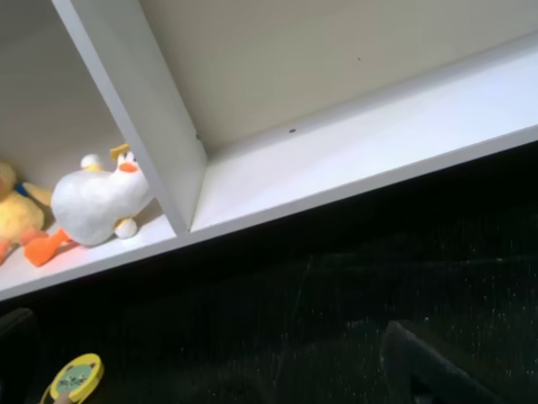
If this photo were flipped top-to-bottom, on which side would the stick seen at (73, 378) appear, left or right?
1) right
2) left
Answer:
2
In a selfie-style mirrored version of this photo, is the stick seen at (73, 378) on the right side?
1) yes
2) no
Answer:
1
